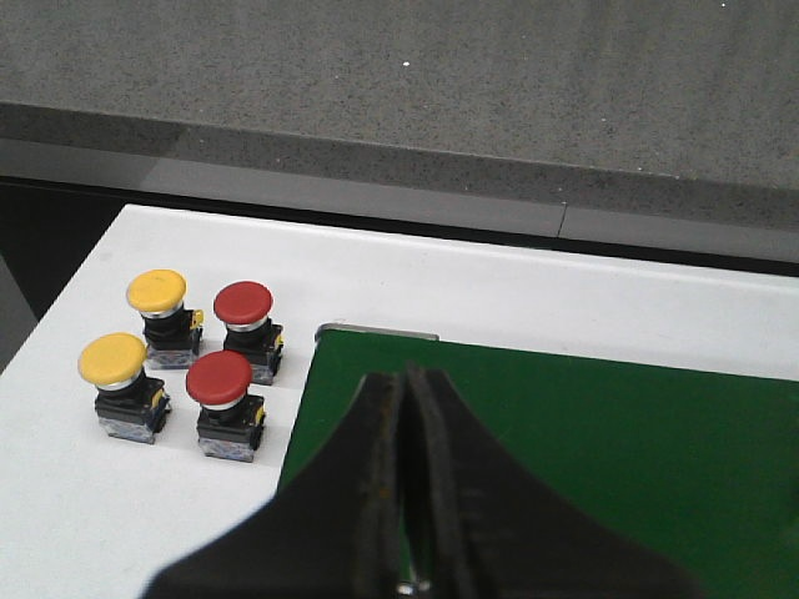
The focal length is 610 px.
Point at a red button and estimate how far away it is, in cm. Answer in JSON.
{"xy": [242, 302], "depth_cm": 40.3}
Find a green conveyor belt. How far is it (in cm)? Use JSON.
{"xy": [681, 458], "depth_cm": 33.9}
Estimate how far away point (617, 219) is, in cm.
53.8
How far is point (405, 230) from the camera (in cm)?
58.5
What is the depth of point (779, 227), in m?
0.516
